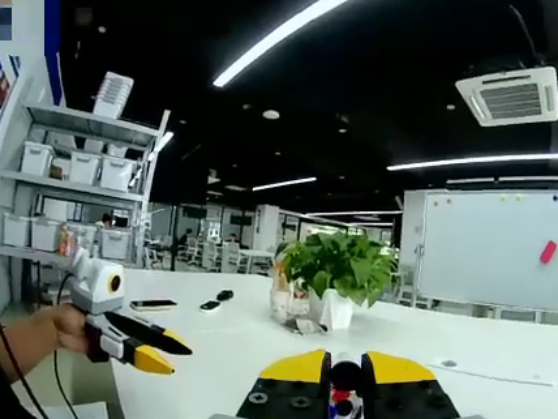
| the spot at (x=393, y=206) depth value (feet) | 16.1 |
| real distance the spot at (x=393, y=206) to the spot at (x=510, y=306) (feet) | 13.7 |
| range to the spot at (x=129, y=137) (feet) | 7.7 |
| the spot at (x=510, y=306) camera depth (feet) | 3.0 |
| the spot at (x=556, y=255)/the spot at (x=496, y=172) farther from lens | spot at (x=496, y=172) |
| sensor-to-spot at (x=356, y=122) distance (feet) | 11.1 |
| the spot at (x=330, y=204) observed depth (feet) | 17.4 |
